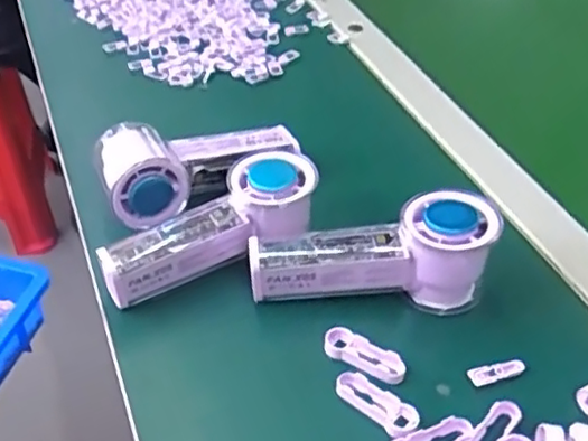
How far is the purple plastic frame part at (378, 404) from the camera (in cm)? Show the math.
Opposite edges: (340, 374), (413, 431)
Actual span ≈ 5.3 cm
Span in the image = sqrt((413 - 340)^2 + (431 - 374)^2) = 93 px
Focal length ≈ 720 px
Distance = focal length * actual span / span in the image = 720 * 5.3 / 93 = 41.0 cm
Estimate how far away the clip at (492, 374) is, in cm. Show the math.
Opposite edges: (468, 380), (525, 364)
Actual span ≈ 3.5 cm
Span in the image = sqrt((525 - 468)^2 + (380 - 364)^2) = 59 px
Distance = focal length * actual span / span in the image = 720 * 3.5 / 59 = 42.7 cm
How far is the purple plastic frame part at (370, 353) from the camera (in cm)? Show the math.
Opposite edges: (324, 336), (405, 374)
Actual span ≈ 5.5 cm
Span in the image = sqrt((405 - 324)^2 + (374 - 336)^2) = 89 px
Distance = focal length * actual span / span in the image = 720 * 5.5 / 89 = 44.5 cm
